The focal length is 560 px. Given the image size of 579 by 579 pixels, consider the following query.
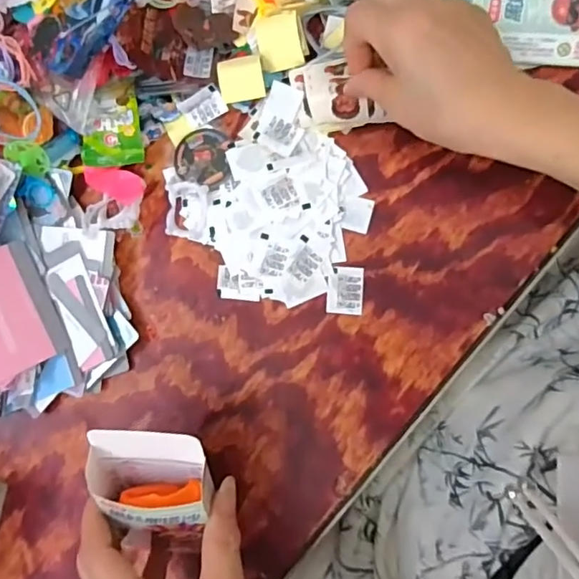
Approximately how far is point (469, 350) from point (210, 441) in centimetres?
18.5

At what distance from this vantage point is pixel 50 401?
1.317 feet

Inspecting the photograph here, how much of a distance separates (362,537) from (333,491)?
7.8cm

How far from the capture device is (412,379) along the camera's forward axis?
391 millimetres

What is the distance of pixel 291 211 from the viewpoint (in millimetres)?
386

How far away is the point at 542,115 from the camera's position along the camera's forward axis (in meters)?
0.300

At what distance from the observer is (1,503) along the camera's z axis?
408mm

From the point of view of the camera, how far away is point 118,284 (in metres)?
0.397

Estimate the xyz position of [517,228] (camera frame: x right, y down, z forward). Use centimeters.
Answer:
(14.9, -4.2, 38.5)

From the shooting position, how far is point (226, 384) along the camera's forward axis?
400 millimetres

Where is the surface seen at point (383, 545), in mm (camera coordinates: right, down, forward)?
(66, 184, 442)

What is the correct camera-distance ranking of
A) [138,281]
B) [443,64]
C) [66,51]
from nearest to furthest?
[443,64], [66,51], [138,281]

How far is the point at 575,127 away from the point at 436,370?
6.75 inches

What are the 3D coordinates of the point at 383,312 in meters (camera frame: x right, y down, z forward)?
(0.062, 0.014, 0.392)

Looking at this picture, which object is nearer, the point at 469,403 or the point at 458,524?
the point at 458,524

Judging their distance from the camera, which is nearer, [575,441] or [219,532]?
[219,532]

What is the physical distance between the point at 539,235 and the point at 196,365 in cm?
24.7

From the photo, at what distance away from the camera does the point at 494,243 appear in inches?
15.21

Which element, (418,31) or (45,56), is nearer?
(418,31)

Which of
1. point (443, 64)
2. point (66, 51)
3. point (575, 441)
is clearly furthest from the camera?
point (575, 441)

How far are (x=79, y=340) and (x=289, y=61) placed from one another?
0.249 meters

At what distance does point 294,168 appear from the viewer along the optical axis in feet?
1.267

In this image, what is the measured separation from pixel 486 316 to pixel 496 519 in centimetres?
12.0
